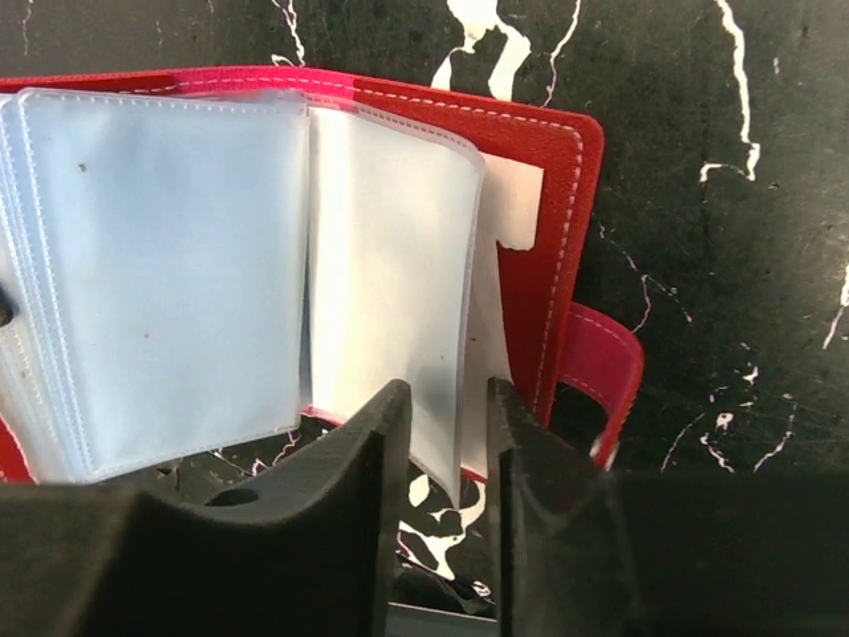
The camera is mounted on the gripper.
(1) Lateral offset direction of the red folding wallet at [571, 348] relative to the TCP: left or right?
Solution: right
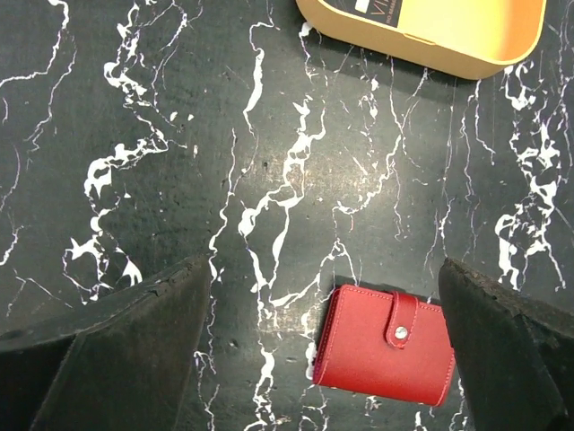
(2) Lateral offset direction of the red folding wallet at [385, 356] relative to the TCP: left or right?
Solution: right
